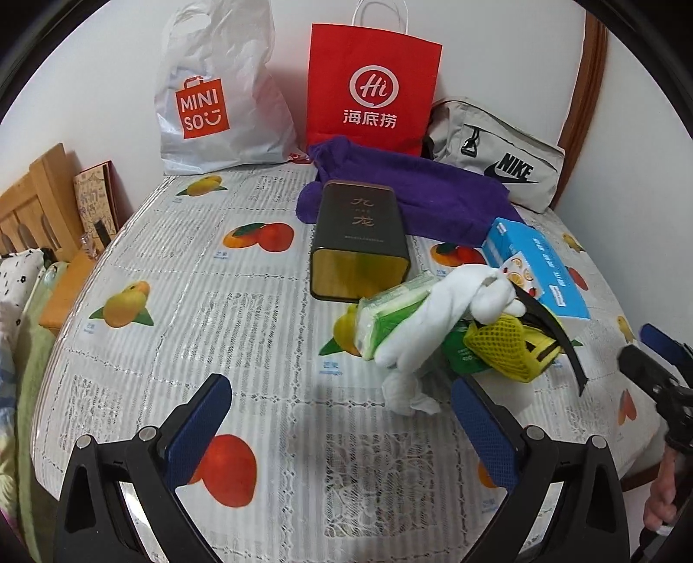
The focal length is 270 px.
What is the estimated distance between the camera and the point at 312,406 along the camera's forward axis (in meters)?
0.180

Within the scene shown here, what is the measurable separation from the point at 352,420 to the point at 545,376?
0.205 metres

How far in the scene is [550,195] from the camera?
0.442 metres

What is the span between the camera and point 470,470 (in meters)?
0.155

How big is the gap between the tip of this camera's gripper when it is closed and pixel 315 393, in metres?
0.068

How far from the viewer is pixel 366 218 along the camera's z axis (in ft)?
0.740

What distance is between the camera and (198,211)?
31.7 centimetres

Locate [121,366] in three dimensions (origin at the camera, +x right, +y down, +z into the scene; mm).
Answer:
(-195, 58, 170)

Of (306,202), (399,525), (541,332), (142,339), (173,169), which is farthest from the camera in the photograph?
(173,169)

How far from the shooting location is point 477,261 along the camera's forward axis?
1.021 feet

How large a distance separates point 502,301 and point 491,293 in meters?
0.010

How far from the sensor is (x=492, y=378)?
164 millimetres

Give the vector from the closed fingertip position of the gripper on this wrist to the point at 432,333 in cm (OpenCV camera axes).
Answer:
(5.6, -1.5, 2.6)

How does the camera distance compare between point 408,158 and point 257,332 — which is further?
point 408,158

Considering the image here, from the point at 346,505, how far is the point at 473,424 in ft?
0.363

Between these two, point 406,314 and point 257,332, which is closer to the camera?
point 406,314

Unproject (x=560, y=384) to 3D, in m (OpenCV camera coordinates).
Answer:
(0.235, 0.090, 0.203)

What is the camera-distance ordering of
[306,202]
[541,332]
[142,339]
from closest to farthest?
[541,332] < [142,339] < [306,202]

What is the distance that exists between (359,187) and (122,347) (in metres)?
0.285

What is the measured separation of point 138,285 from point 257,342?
163 mm

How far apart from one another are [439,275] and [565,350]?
0.162m

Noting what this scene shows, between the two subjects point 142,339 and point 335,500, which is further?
point 142,339

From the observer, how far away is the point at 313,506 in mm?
135

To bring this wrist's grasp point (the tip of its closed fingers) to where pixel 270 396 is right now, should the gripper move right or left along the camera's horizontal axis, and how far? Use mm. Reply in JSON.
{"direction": "left", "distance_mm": 52}

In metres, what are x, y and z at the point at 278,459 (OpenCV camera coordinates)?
(-0.043, 0.107, 0.153)

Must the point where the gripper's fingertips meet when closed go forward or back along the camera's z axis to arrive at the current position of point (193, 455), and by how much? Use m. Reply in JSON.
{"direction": "back", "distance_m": 0.060}

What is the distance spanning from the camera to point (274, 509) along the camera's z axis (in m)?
0.130
